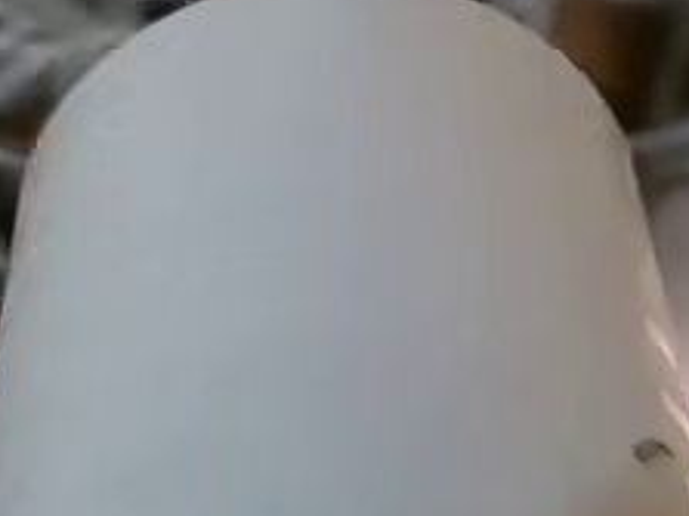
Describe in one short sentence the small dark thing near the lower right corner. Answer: It is a small, angular grey mark or fragment on a pale surface.
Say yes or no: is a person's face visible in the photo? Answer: no
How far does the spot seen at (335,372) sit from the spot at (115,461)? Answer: 1.7cm
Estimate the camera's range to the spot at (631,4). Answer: 27.0cm
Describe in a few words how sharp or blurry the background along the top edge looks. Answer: very blurry
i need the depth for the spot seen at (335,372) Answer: 7.2cm
